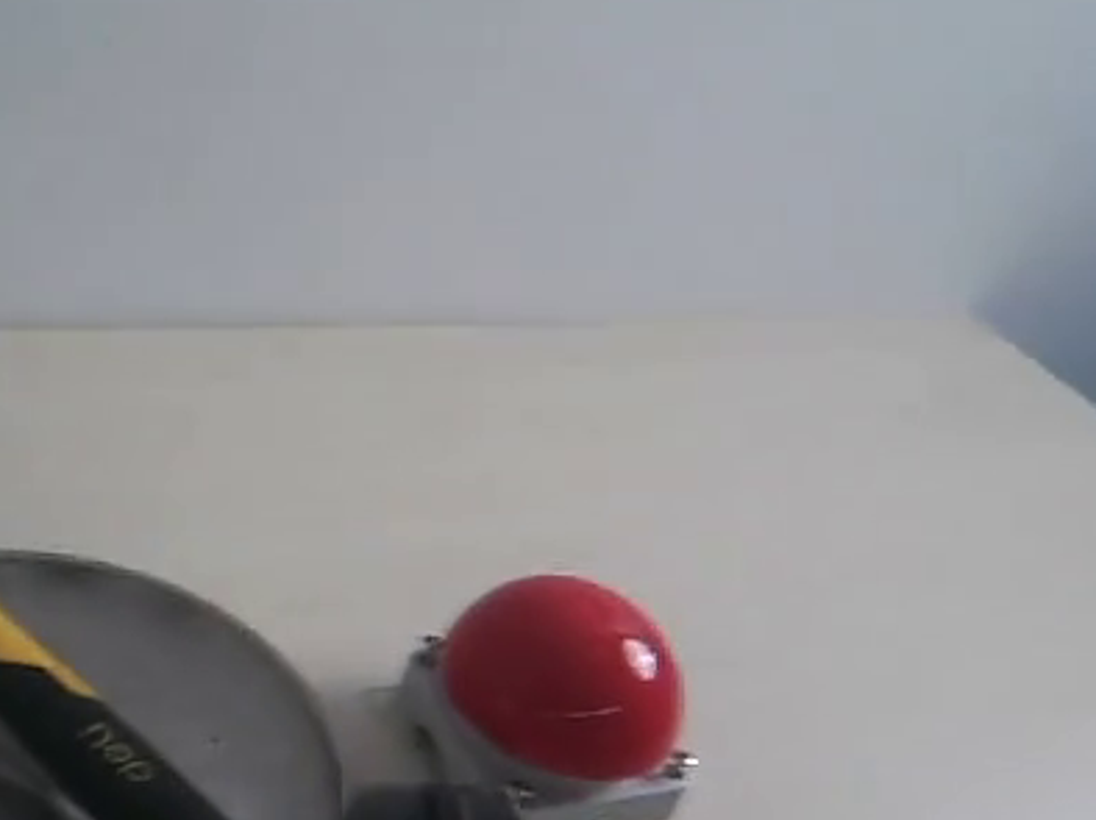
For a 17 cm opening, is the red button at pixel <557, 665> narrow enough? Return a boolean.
true

